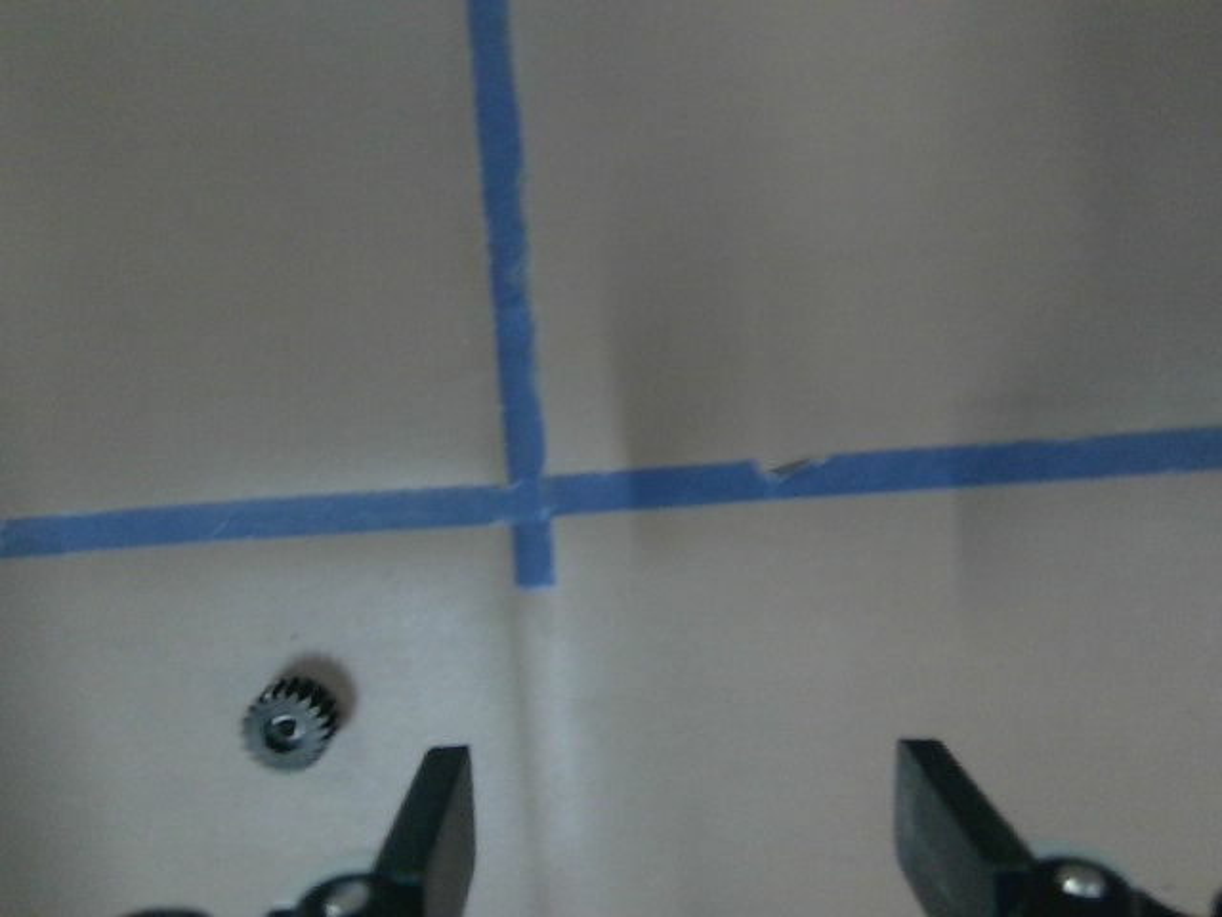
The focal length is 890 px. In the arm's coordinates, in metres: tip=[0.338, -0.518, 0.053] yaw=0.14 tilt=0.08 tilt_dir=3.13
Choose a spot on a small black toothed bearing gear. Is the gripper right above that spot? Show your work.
Small black toothed bearing gear: at (291, 721)
Where the gripper would land: (681, 668)
Error right in the image ≈ -0.100 m
Error up in the image ≈ -0.014 m
Image right, in the arm's axes = (cos(yaw), sin(yaw)) = (cos(0.14), sin(0.14)) = (0.990, 0.140)
Image up, in the arm's axes = (-sin(yaw), cos(yaw)) = (-0.140, 0.990)
Move = error right × image right + error up × image up = -0.100 × (0.990, 0.140) + (-0.014) × (-0.140, 0.990) = (-0.097, -0.028) m
Goal = tip + move = (0.338, -0.518) + (-0.097, -0.028) = (0.241, -0.546) m
Distance to move = √((-0.097)² + (-0.028)²) = 0.101 m
Lined up (within 0.02 m)? 0.101 ≥ 0.02, so no
